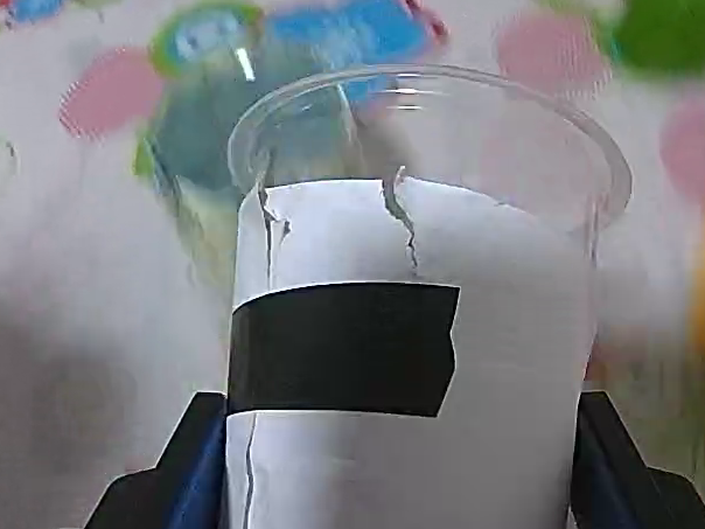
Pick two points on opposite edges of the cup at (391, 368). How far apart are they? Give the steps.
True size: about 5.2 cm
Endpoints: (232, 341), (577, 401)
Size in the image = sqrt((577 - 232)^2 + (401 - 341)^2) = 350 px
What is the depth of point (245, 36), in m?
0.324
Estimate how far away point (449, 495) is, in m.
0.089
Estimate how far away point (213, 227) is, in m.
0.191
